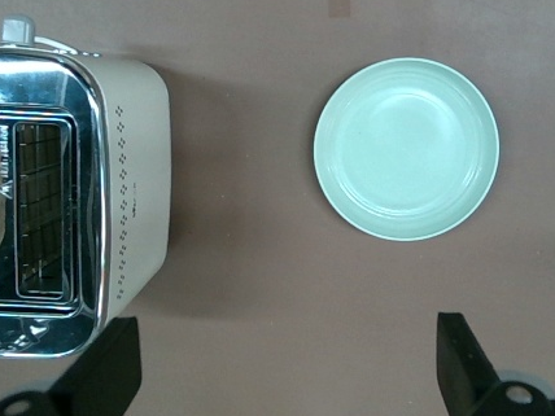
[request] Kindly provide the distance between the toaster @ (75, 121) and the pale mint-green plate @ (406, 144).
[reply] 0.330 m.
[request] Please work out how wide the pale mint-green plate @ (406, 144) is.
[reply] 0.198 m.
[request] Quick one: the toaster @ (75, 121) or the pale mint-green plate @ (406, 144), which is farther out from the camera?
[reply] The pale mint-green plate.
